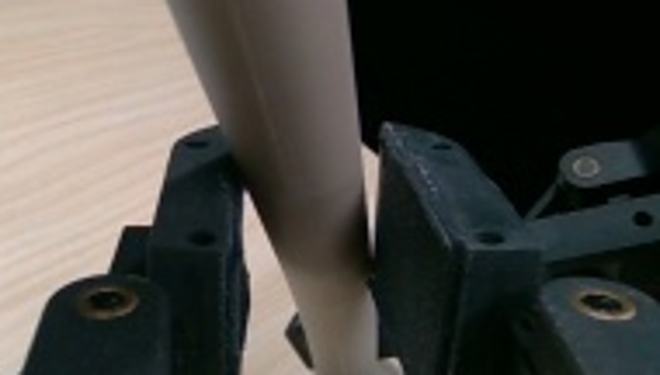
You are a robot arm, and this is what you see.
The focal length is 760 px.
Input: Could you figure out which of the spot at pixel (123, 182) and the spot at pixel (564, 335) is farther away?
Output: spot at pixel (123, 182)
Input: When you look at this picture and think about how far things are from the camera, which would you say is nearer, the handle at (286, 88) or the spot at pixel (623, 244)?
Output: handle at (286, 88)
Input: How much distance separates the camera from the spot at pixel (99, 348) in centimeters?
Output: 6.6
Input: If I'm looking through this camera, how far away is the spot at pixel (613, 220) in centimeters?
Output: 15.3
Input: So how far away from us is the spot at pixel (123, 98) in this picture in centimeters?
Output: 42.2
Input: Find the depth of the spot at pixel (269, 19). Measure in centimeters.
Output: 7.2
